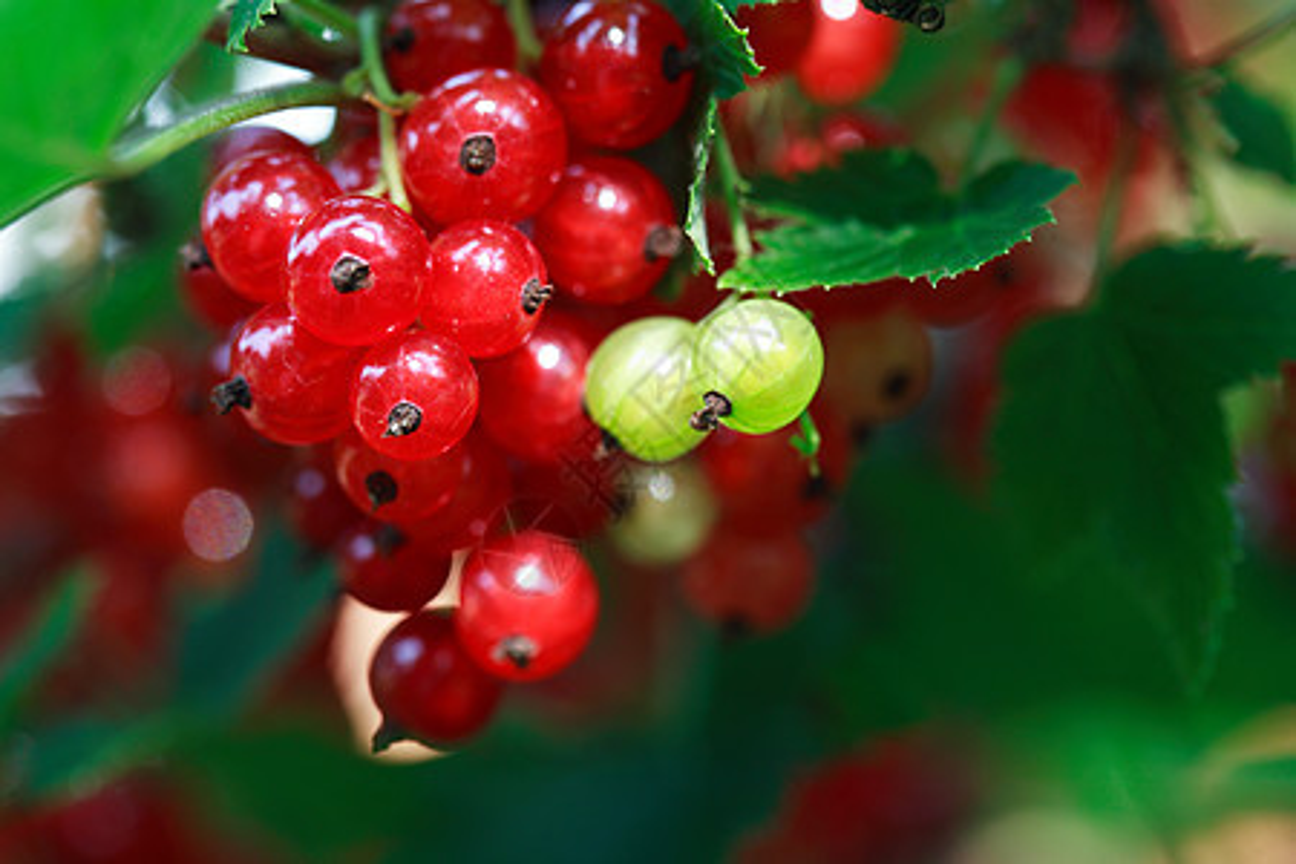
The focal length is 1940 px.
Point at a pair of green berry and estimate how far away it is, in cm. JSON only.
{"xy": [704, 375], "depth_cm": 12.7}
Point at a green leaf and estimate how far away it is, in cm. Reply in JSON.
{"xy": [891, 223], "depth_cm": 14.3}
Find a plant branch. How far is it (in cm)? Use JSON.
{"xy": [214, 122], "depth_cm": 13.0}
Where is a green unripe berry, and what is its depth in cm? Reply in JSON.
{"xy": [646, 387], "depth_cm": 12.9}
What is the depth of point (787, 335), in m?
0.124
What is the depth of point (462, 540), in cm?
13.8
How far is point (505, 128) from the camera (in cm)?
12.7
